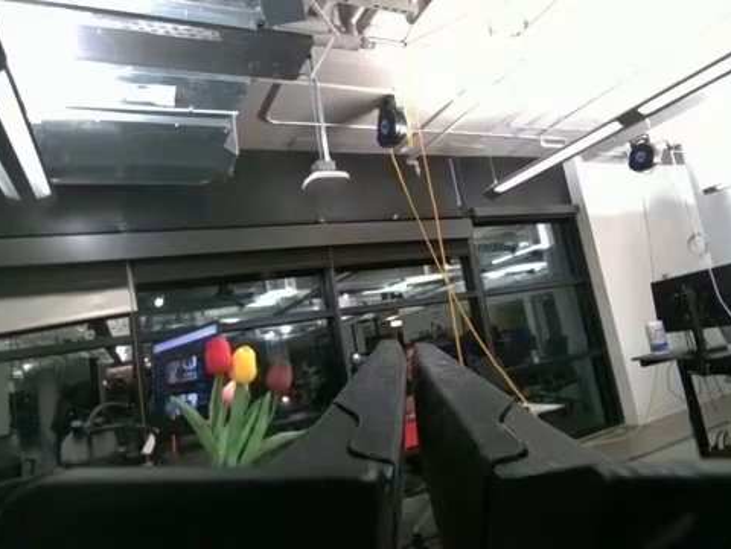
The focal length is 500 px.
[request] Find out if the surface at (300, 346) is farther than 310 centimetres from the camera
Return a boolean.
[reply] true
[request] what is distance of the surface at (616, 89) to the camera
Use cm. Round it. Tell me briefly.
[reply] The distance between the lens and the surface at (616, 89) is 403 centimetres.
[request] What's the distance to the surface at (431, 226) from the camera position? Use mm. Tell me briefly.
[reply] Seen from the camera, the surface at (431, 226) lies at a depth of 4647 millimetres.
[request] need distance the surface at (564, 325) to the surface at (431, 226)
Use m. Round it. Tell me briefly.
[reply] Taking depth into account, the surface at (564, 325) and the surface at (431, 226) are 1.94 metres apart.
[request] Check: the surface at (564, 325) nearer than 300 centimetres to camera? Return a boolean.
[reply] false
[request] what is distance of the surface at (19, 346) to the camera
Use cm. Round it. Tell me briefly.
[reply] The estimated depth of the surface at (19, 346) from the camera is 319 centimetres.
